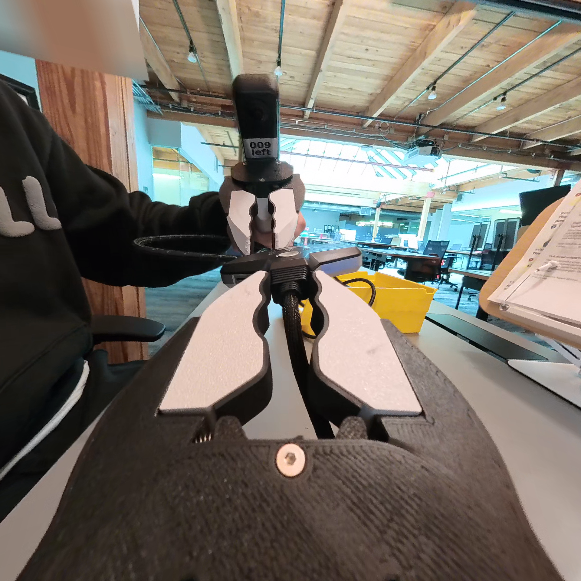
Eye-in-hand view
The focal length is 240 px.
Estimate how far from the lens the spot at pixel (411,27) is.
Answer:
292.4 centimeters, roughly.
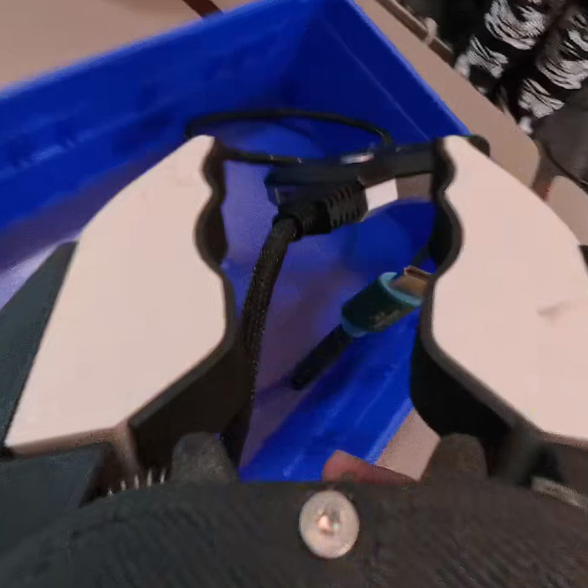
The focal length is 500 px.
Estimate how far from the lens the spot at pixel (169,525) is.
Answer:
5.8 centimeters, roughly.
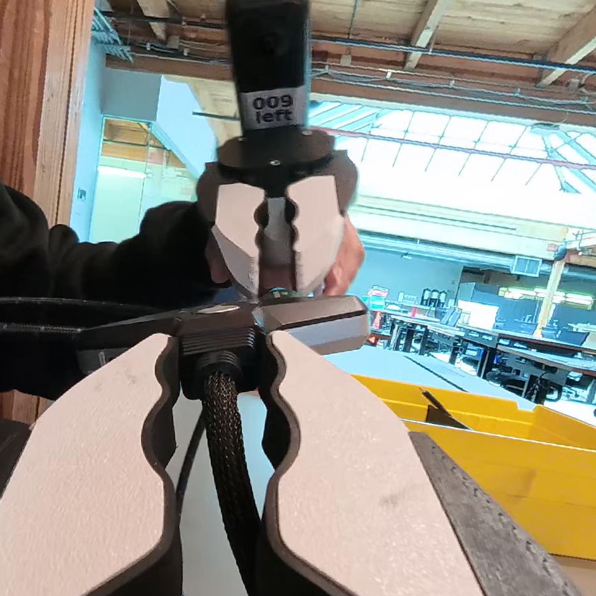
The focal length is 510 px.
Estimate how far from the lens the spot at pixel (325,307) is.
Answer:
17.4 centimeters, roughly.
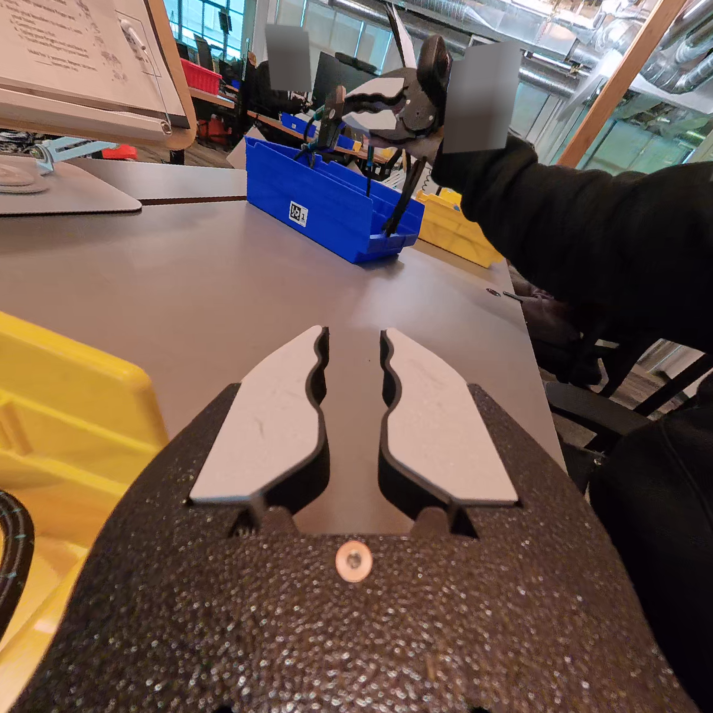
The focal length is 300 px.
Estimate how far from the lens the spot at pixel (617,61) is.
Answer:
362.2 centimeters, roughly.
